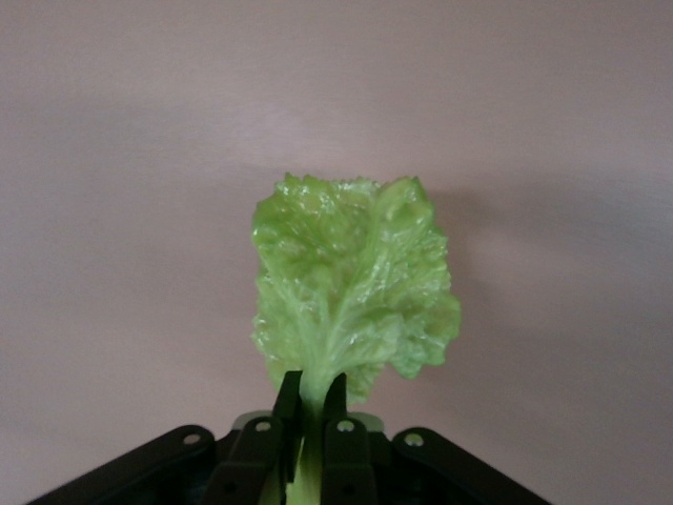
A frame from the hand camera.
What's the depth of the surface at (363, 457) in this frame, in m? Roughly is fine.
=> I'd say 0.10 m.
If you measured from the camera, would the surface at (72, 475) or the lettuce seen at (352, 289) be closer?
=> That would be the lettuce seen at (352, 289).
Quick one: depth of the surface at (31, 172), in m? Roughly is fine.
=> Around 0.27 m.
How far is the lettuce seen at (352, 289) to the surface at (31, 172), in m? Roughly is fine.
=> Straight line: 0.25 m.
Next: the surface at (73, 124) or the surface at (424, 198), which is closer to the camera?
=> That would be the surface at (424, 198).
